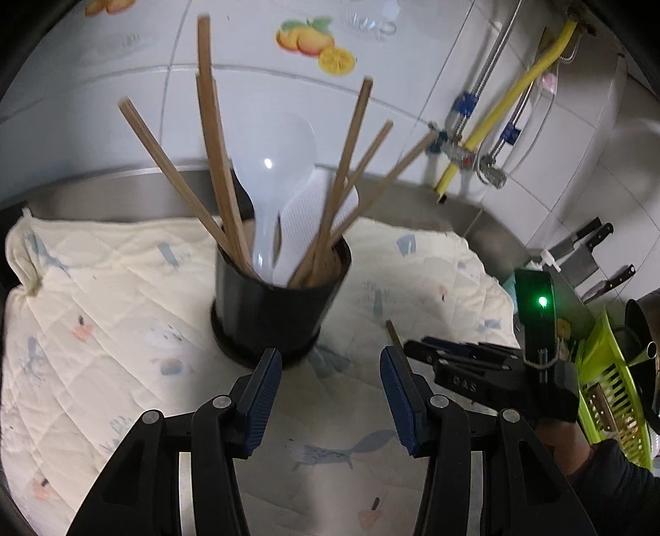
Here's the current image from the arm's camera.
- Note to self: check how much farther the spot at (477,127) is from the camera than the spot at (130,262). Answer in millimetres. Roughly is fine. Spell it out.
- one hundred three millimetres
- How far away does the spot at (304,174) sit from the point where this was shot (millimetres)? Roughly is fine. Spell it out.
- two hundred five millimetres
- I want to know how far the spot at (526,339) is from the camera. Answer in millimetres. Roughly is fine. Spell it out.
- one hundred thirty-six millimetres
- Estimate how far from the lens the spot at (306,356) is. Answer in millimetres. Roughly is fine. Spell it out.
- two hundred forty-five millimetres
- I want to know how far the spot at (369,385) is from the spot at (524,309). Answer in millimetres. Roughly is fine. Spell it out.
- one hundred sixty-seven millimetres
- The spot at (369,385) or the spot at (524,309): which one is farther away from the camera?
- the spot at (369,385)
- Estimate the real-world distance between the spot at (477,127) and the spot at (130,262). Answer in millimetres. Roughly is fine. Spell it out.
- five hundred seventy-two millimetres
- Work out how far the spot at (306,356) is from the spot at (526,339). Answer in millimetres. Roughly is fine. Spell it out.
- one hundred ninety-seven millimetres
